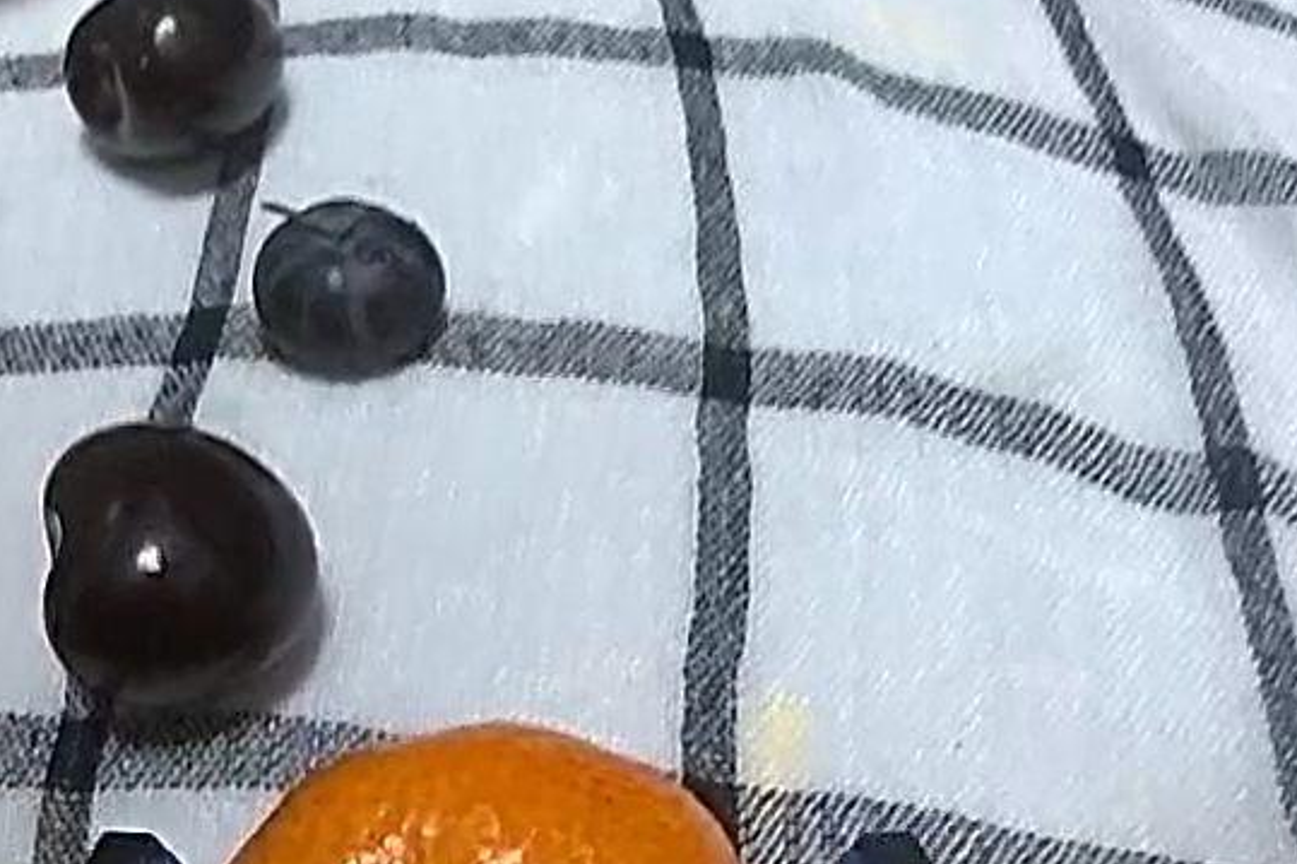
Panning which way, left or right, would be sensible if you want the blue berry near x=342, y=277 centred in the shot?
A: right B: left
B
If something struck the blue berry on its right as seen in the photo, would the blue berry move toward the middle or the edge of the frame?
A: the edge B: the middle
A
